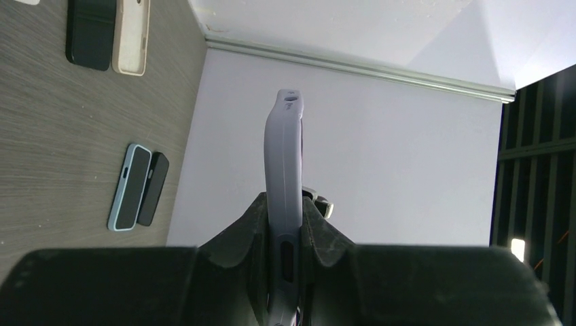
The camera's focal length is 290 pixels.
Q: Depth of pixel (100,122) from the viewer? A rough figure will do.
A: ~42 centimeters.
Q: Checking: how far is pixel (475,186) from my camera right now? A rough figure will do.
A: ~89 centimeters.
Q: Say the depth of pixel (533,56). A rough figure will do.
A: ~72 centimeters.
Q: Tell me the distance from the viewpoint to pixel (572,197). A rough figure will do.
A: ~186 centimeters.
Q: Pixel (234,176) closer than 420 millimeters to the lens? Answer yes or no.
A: No.
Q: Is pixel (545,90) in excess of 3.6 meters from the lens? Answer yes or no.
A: No.
